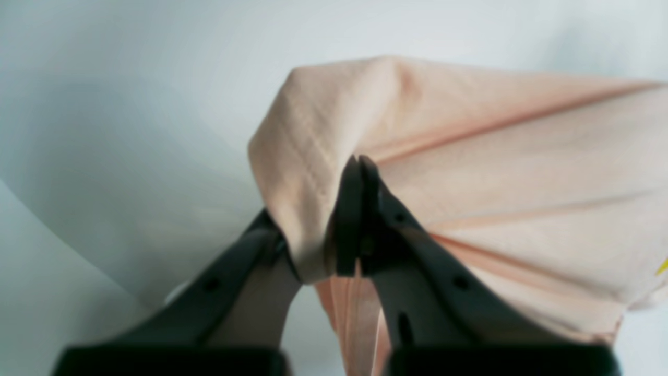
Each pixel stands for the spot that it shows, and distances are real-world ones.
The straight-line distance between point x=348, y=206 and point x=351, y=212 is two millimetres.
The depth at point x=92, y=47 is three hundred sixty millimetres.
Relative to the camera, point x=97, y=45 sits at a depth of three hundred sixty millimetres.
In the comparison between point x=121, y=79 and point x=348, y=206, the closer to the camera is point x=348, y=206.
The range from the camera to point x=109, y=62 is three hundred sixty-four millimetres.
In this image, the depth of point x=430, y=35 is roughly three hundred ninety-five millimetres.
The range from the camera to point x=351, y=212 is ninety-four millimetres.
